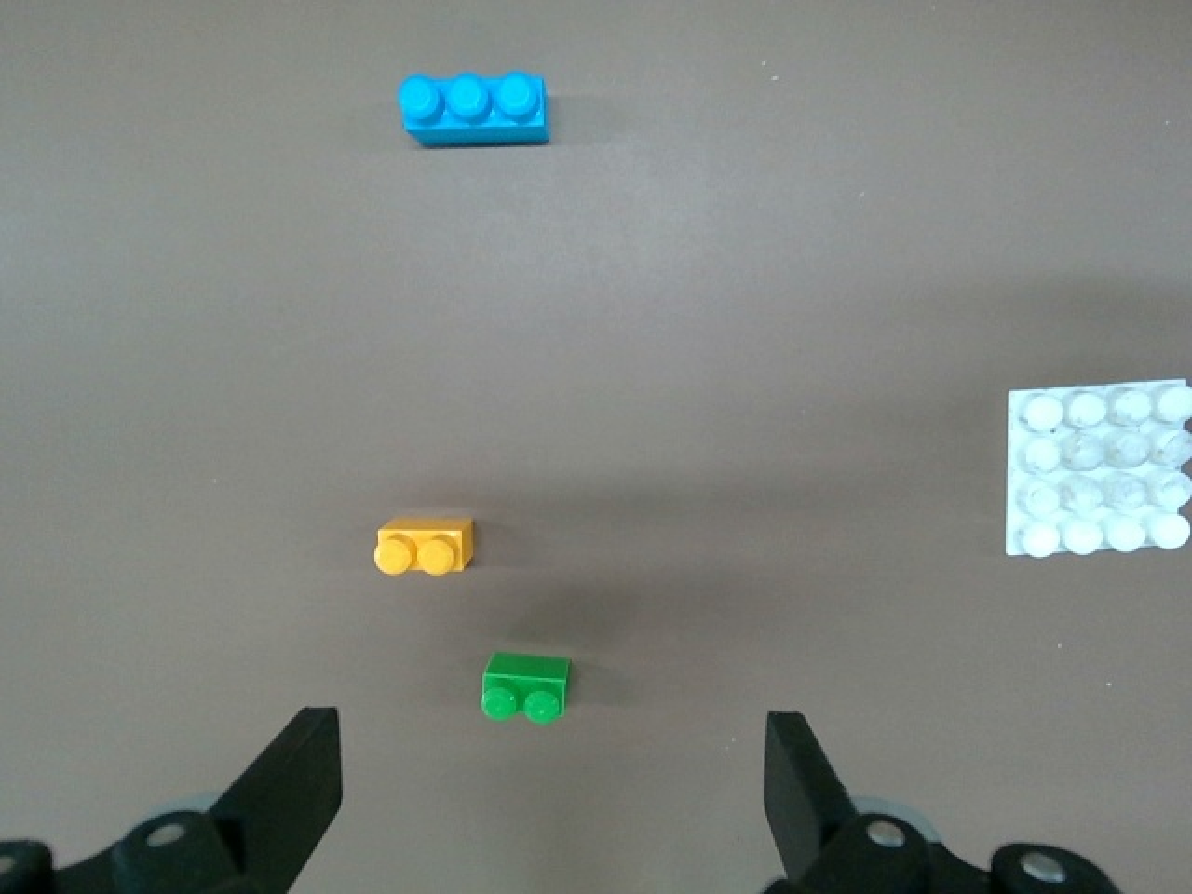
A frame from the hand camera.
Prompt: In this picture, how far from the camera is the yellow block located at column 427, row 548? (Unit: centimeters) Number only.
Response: 51.4

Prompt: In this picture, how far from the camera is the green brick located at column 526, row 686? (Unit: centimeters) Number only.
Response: 53.8

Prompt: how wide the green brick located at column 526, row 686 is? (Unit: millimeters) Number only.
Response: 64

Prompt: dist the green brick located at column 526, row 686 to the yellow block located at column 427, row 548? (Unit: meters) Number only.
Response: 0.128

